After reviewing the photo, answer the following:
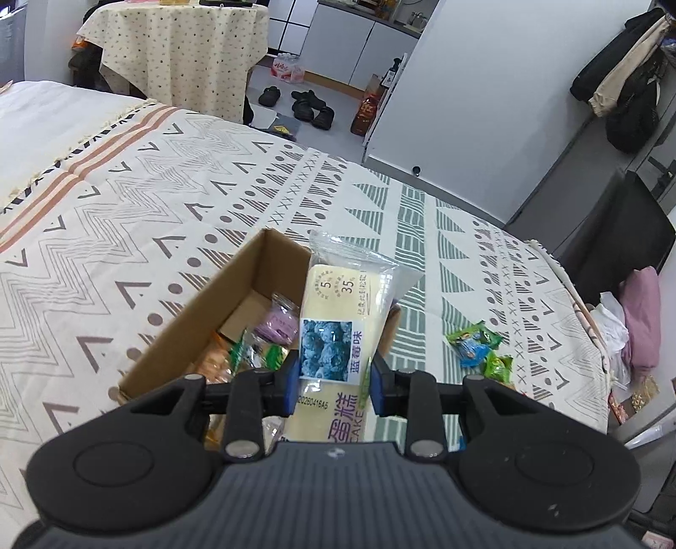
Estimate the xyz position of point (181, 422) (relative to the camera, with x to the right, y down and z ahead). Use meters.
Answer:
(-0.038, 0.035, 0.065)

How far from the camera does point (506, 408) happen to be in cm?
7.7

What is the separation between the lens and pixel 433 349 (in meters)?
0.387

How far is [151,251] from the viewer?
0.338m

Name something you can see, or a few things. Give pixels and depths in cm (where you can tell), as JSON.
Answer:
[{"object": "patterned cloth", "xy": [127, 220], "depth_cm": 35.4}, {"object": "dotted-cloth table", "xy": [182, 47], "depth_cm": 55.4}, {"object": "pale yellow blueberry cake packet", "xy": [338, 334], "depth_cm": 13.7}, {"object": "black chair", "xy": [621, 237]}, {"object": "open cardboard box", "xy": [199, 313], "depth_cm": 23.3}]

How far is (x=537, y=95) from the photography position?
1.073 metres

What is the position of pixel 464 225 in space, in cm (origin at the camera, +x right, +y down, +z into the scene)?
(27.5, -11.8, 62.0)

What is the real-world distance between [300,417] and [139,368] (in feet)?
0.406

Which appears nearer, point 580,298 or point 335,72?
point 580,298

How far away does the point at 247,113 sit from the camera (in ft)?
4.690

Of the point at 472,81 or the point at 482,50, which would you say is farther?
the point at 472,81

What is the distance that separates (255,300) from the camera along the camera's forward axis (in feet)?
1.107

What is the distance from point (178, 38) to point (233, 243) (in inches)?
24.43

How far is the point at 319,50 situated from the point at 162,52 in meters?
2.046

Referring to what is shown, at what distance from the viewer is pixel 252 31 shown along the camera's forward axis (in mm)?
642

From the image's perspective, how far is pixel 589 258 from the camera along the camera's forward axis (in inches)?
23.68

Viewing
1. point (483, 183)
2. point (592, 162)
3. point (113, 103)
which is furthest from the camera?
point (483, 183)

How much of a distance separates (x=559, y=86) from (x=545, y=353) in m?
1.378
